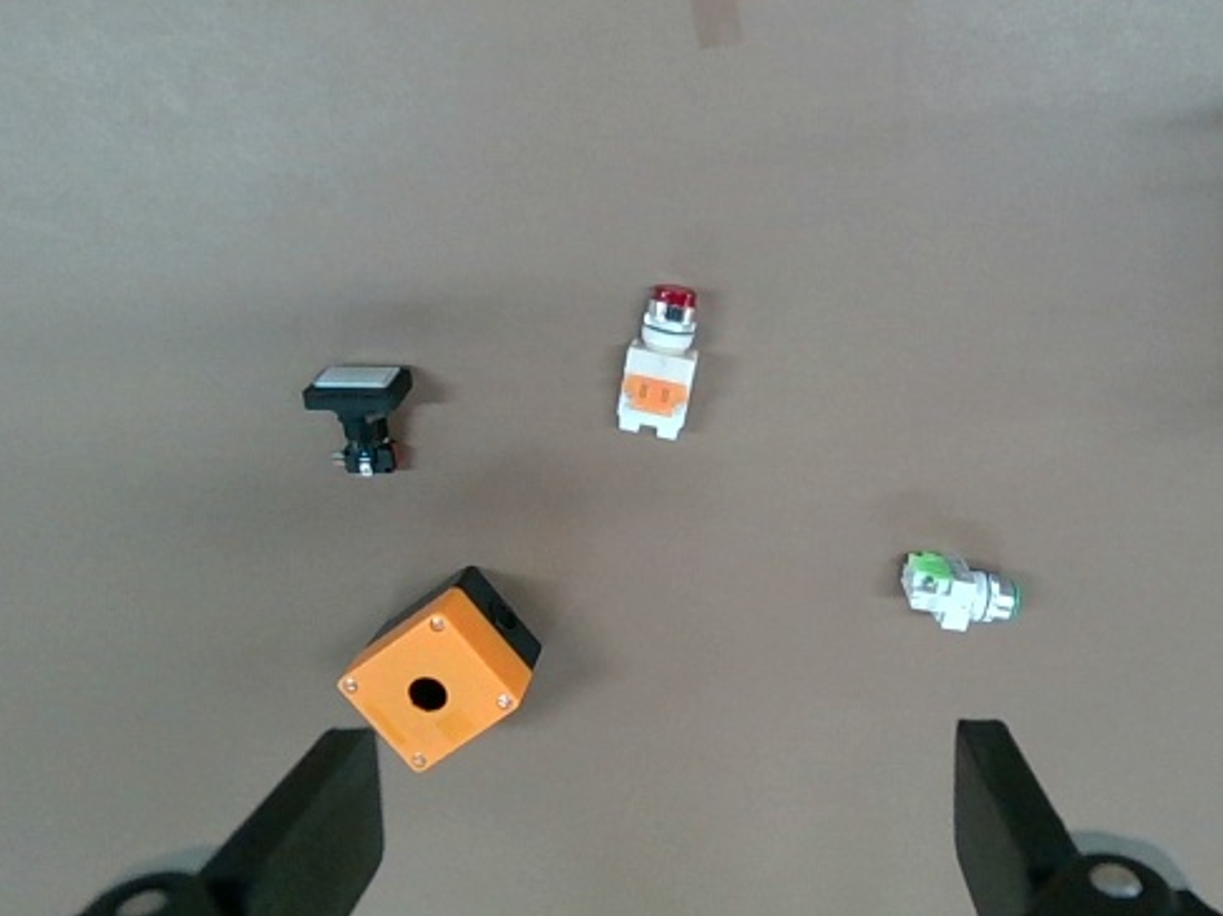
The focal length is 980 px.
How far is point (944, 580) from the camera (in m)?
0.549
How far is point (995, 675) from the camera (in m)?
0.599
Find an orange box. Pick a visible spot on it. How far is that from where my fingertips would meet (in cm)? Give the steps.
Where the fingertips would meet: at (673, 747), depth ~ 16.4 cm
Orange box: at (444, 670), depth ~ 53.7 cm
Forward = object depth - fingertip depth = 53.7 - 16.4 = 37.3 cm
Right of the fingertips ~ -15.0 cm
Down from the fingertips ~ 9.9 cm
Straight-line distance = sqrt(forward**2 + right**2 + down**2) = sqrt(37.3**2 + (-15.0)**2 + 9.9**2) = 41.4 cm
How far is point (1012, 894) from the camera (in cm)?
11.9
